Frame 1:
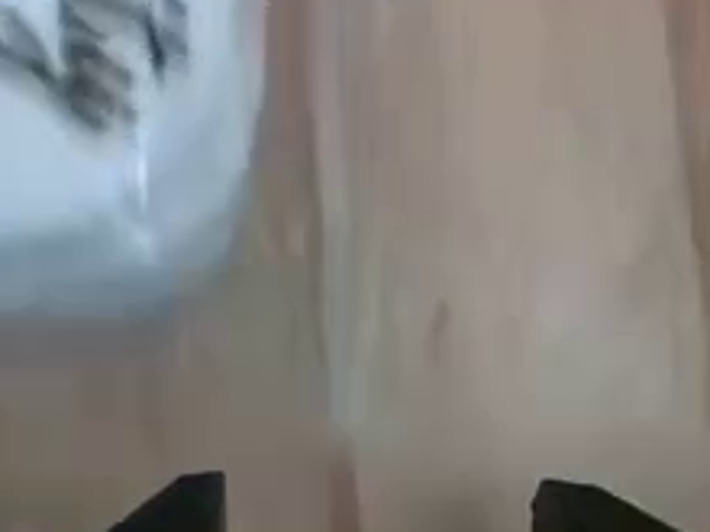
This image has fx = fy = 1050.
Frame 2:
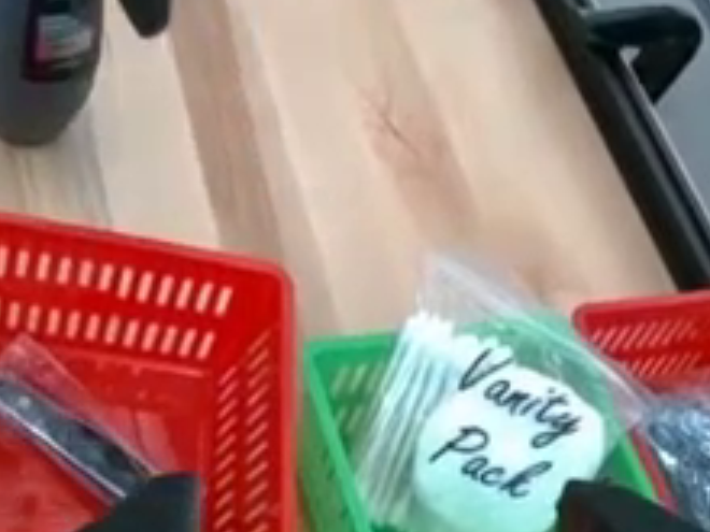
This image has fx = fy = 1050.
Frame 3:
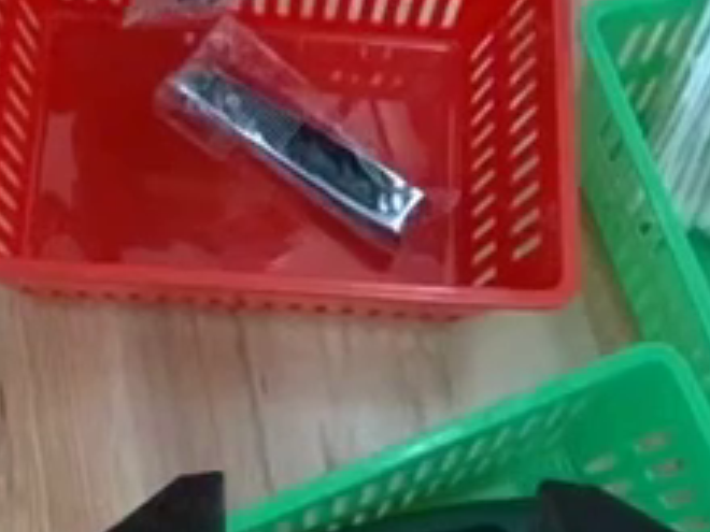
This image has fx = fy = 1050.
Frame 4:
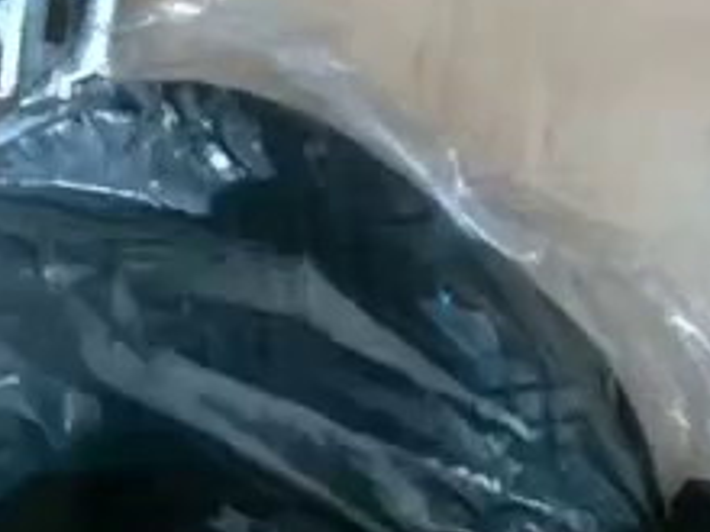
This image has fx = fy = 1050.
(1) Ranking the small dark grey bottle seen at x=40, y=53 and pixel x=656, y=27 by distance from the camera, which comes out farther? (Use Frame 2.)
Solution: I think pixel x=656, y=27.
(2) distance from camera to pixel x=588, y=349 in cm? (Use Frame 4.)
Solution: 9.3 cm or so.
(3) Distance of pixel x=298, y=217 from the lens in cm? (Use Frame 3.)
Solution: Roughly 29.8 cm from the viewpoint.
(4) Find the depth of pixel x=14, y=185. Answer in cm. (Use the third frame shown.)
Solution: The camera is 27.7 cm from pixel x=14, y=185.
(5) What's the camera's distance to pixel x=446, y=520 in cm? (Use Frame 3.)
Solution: Estimated at 24.7 cm.
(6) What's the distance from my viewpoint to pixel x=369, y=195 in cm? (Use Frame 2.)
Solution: Roughly 48.3 cm from the viewpoint.
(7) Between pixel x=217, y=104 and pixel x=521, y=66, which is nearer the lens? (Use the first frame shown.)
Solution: Looks like pixel x=217, y=104.
